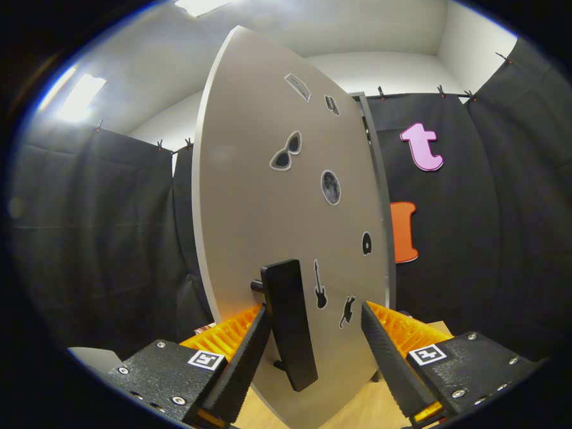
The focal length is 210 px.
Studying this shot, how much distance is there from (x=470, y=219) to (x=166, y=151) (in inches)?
73.52

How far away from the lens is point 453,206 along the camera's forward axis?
0.722 meters

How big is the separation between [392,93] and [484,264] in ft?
3.814

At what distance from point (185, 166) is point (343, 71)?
58.71 inches

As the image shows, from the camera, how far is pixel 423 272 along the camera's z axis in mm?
763

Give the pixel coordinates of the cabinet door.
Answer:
[283, 224]

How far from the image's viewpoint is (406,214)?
0.813m

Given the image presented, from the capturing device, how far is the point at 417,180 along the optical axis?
0.803 m

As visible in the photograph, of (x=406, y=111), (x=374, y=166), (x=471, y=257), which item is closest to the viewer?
(x=374, y=166)

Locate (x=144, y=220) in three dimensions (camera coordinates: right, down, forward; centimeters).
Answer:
(-83.3, 3.4, 101.7)

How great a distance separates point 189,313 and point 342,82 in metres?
2.142

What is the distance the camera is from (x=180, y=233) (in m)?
1.198

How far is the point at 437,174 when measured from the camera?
762 millimetres

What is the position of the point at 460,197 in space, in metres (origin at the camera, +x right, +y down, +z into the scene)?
(0.789, -0.096, 0.707)

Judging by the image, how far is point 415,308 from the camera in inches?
29.86

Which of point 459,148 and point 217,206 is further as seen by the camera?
point 459,148

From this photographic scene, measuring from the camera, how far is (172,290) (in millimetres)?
1032

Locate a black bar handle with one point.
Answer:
(288, 323)

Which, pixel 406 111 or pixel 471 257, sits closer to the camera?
pixel 471 257
